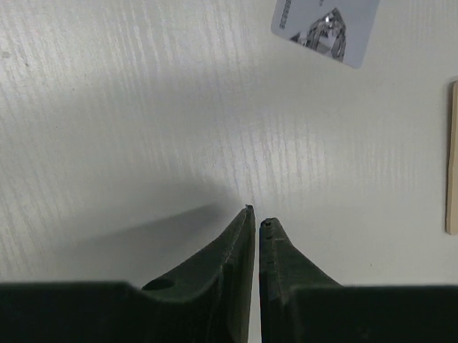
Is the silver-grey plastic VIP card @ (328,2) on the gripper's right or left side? Right
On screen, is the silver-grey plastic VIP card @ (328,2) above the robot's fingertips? Yes
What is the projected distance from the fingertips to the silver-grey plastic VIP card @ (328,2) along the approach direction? About 90 mm
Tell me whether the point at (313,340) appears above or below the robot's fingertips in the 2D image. Below
